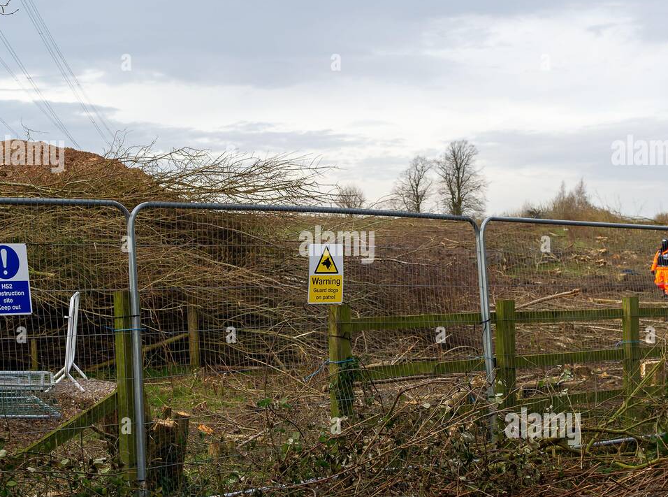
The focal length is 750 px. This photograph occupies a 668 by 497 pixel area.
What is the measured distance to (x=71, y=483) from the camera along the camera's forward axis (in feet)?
15.1

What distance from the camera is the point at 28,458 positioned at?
4.65m

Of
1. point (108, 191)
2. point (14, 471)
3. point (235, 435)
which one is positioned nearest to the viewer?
point (14, 471)

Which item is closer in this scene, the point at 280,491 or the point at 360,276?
the point at 280,491

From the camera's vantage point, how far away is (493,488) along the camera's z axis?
527 centimetres

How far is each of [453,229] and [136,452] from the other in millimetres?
8058

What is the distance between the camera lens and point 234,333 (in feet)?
17.7

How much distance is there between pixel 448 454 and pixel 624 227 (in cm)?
316

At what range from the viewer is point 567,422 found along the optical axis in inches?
241

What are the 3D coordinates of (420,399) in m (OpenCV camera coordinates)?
(0.65, 1.13, 5.59)

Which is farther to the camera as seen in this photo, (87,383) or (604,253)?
(604,253)

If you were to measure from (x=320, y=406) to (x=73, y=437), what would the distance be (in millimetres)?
1745

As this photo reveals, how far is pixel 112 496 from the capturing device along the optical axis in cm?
468

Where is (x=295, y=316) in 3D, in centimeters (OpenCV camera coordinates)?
(-29, 51, 569)

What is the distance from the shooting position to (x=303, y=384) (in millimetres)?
5536

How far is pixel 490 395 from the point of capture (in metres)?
6.00

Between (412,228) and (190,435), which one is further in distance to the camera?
(412,228)

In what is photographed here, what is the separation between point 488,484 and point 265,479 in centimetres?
158

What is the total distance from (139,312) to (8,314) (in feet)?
2.64

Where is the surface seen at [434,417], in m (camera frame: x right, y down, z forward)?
(0.74, 1.24, 5.48)

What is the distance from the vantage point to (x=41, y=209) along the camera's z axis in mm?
6979

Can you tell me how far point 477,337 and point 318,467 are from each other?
7.04ft

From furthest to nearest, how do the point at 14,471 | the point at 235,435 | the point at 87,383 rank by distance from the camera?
the point at 87,383 → the point at 235,435 → the point at 14,471
